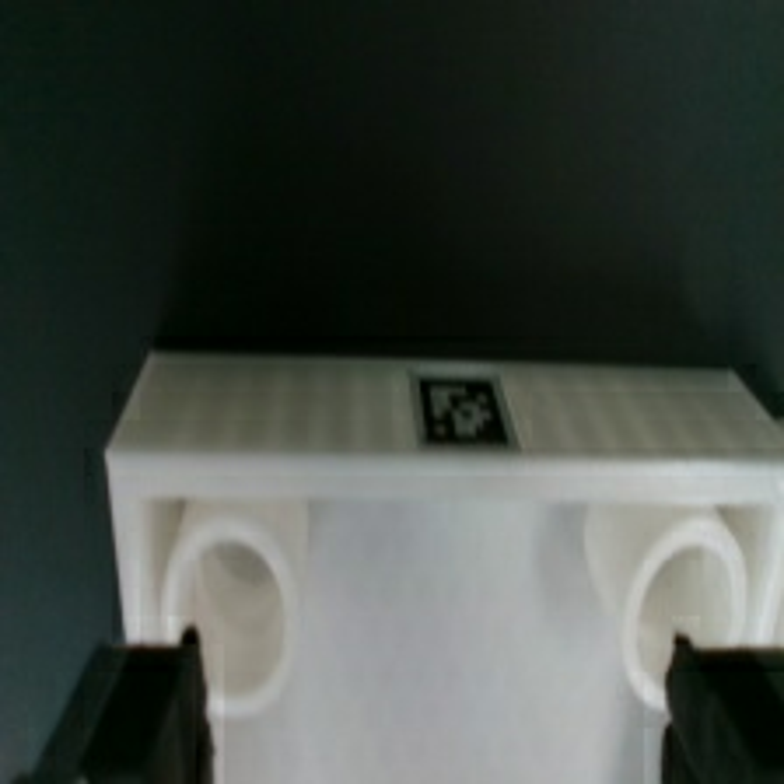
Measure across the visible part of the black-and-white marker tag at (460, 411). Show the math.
Actual span ~ 2.2 cm
Edges: (418, 411), (505, 411)
Span in pixels = 505 - 418 = 87 px
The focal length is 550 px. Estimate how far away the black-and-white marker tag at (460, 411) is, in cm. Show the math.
Distance from the camera = focal length * actual span / span in pixels = 550 * 2.2 / 87 = 13.9 cm
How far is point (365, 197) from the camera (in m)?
0.14
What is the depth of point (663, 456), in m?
0.13
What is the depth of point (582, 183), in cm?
14.3
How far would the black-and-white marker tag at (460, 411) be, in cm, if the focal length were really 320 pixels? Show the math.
Distance from the camera = focal length * actual span / span in pixels = 320 * 2.2 / 87 = 8.1 cm
